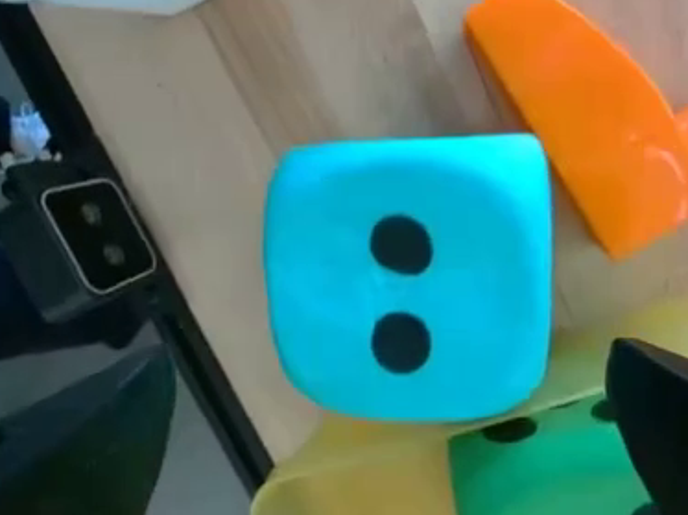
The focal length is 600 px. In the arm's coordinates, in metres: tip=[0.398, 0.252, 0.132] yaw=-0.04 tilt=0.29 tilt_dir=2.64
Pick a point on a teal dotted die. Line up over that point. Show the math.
Teal dotted die: at (408, 277)
Going straight down, the gripper lands at: (443, 299)
Offset right in the picture ≈ -0.010 m
Offset up in the picture ≈ 0.006 m
Picture right, in the arm's axes = (cos(yaw), sin(yaw)) = (cos(-0.04), sin(-0.04)) = (0.999, -0.040)
Picture up, in the arm's axes = (-sin(yaw), cos(yaw)) = (0.040, 0.999)
Move = offset right × picture right + offset up × picture up = -0.010 × (0.999, -0.040) + 0.006 × (0.040, 0.999) = (-0.010, 0.006) m
New position = tip + move = (0.398, 0.252) + (-0.010, 0.006) = (0.388, 0.258) m
Length of the move = √((-0.010)² + 0.006²) = 0.012 m
Lined up already (within 0.02 m)? 0.012 < 0.02, so yes
